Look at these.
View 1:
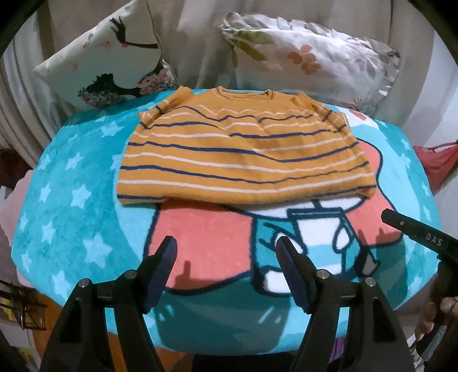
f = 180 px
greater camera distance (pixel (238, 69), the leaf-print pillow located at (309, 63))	pixel (238, 69)
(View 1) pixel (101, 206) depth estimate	23.0 cm
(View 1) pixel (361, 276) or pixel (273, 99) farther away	pixel (273, 99)
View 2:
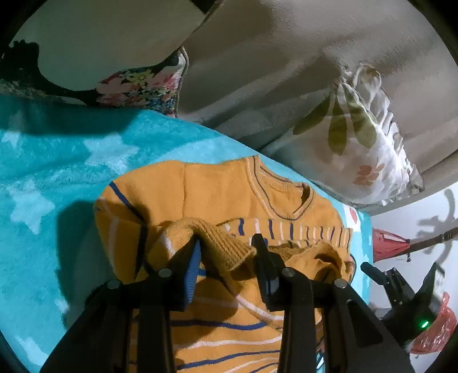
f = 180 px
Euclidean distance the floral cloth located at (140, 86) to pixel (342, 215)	47.0 cm
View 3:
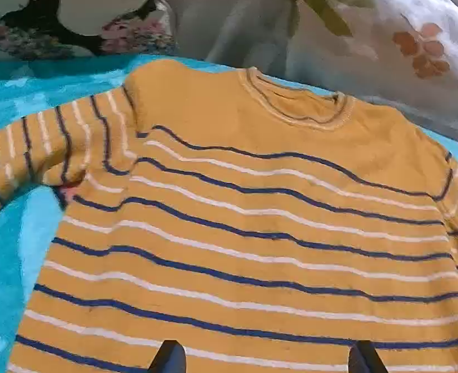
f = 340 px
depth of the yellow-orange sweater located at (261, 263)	25.6 cm
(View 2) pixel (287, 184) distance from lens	25.4 cm
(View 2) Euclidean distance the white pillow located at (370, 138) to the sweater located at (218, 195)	21.3 cm
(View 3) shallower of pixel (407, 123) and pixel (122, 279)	pixel (122, 279)
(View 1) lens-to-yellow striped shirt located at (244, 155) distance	23.1 cm
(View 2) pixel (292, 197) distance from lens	25.7 cm
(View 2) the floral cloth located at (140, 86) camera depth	13.0 cm
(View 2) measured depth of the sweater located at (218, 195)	17.4 cm
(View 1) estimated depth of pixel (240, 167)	22.9 cm
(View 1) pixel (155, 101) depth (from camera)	36.4 cm
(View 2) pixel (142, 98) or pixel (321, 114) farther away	pixel (321, 114)
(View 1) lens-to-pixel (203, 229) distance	21.6 cm
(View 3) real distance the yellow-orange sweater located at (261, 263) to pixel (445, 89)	33.7 cm
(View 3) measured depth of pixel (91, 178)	28.6 cm
